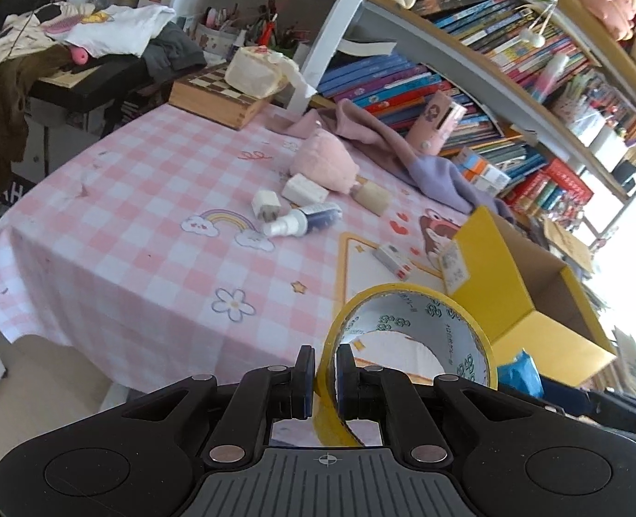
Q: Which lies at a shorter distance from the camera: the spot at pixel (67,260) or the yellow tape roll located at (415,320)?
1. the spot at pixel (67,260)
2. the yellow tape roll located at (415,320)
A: 2
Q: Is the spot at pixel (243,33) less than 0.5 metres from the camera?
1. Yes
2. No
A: 2
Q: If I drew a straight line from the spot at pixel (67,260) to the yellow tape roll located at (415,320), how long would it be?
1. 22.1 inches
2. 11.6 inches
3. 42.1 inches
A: 2
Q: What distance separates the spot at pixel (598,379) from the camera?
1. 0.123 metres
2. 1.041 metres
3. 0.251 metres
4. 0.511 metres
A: 4
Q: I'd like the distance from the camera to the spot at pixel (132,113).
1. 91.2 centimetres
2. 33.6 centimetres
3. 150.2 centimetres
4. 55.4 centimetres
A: 1
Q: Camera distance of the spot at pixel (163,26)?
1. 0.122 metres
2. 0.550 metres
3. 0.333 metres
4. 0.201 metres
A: 2
